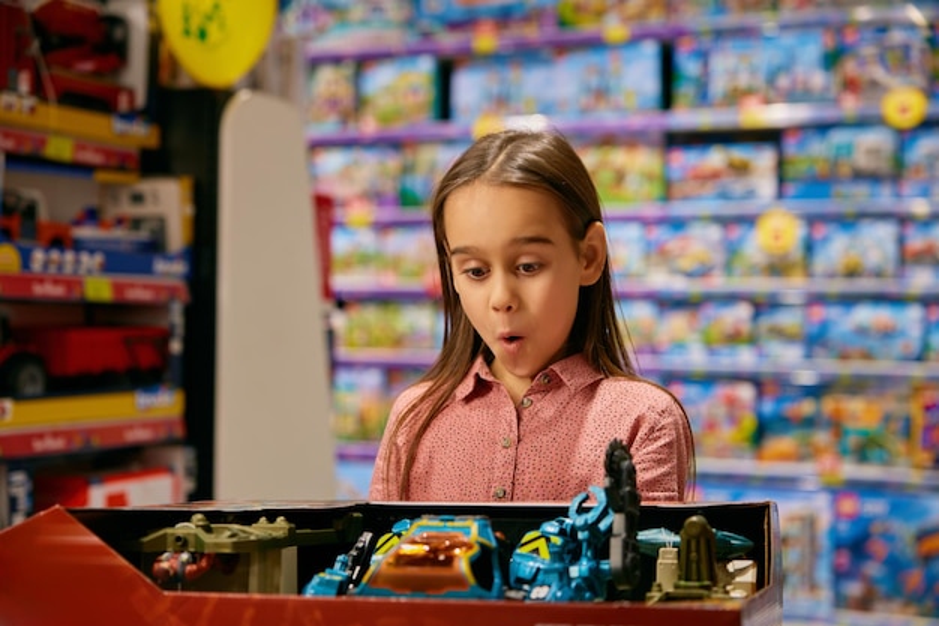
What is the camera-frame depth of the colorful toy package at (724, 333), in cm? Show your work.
Edges: (728, 300), (728, 359)
Physical span parallel to the image plane ≈ 26.3 cm
Apparent span = 359 - 300 = 59 px
Focal length ≈ 1180 px
Depth = focal length * physical span / apparent span = 1180 * 26.3 / 59 = 526.0 cm
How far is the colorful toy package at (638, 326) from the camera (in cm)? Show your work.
Edges: (638, 299), (638, 353)
Physical span parallel to the image plane ≈ 24.6 cm
Apparent span = 353 - 299 = 54 px
Depth = focal length * physical span / apparent span = 1180 * 24.6 / 54 = 537.6 cm
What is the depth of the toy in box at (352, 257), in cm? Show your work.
Edges: (355, 226), (355, 286)
Physical span parallel to the image plane ≈ 29.8 cm
Apparent span = 286 - 226 = 60 px
Depth = focal length * physical span / apparent span = 1180 * 29.8 / 60 = 586.1 cm
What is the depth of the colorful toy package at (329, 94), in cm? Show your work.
Edges: (331, 62), (331, 128)
Physical span parallel to the image plane ≈ 34.1 cm
Apparent span = 128 - 62 = 66 px
Depth = focal length * physical span / apparent span = 1180 * 34.1 / 66 = 609.7 cm
